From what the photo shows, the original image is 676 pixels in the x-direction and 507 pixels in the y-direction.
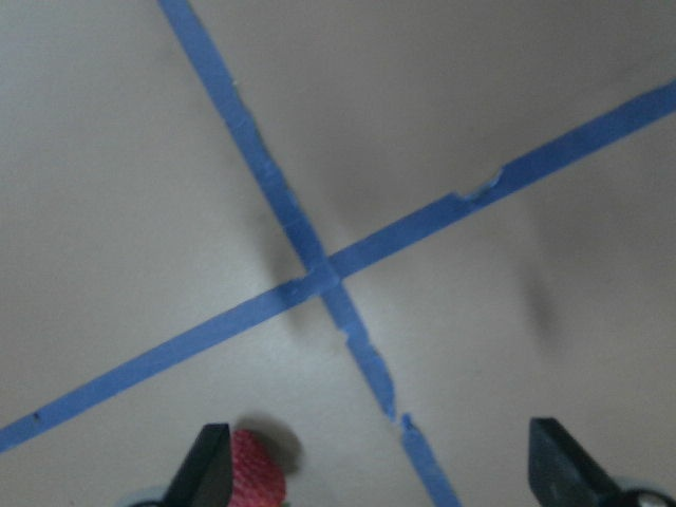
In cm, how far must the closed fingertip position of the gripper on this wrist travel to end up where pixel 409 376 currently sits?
3.1

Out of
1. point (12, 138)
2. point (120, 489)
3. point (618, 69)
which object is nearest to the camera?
point (618, 69)

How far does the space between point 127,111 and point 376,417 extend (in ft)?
0.475

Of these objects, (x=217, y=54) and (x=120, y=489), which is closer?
(x=217, y=54)

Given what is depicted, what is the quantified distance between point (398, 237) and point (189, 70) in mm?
90

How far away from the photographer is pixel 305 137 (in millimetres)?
166

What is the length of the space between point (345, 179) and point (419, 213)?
0.092ft

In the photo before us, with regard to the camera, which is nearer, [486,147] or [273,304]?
[486,147]

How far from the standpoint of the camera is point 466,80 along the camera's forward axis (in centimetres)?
15.6

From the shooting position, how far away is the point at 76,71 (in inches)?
6.57

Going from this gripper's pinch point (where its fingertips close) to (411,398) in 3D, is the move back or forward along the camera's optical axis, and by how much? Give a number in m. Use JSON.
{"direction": "forward", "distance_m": 0.028}

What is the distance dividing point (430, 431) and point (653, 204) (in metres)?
0.113

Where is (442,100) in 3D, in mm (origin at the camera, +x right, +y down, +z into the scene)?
(33, -50, 159)

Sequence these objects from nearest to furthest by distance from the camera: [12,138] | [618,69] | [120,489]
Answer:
[618,69], [12,138], [120,489]

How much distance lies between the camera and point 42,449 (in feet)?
0.690

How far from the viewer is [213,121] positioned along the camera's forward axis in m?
0.167

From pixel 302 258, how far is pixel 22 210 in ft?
0.349

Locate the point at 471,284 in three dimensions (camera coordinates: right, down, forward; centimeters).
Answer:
(4.7, 1.0, 17.4)

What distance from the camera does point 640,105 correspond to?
0.154 m

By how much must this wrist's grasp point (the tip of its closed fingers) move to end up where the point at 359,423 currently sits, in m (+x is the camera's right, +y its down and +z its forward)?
(-0.004, 0.008, 0.032)

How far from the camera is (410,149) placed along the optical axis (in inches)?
6.45

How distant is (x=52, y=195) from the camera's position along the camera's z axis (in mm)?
180

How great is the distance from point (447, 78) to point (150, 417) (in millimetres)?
172

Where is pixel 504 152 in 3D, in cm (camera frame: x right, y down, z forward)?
(5.4, -3.4, 16.1)

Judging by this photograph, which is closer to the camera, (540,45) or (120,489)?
(540,45)

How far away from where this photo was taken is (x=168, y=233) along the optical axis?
0.179 meters

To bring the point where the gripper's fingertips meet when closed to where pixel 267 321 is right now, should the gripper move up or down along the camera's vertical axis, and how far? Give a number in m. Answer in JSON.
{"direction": "up", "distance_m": 0.033}
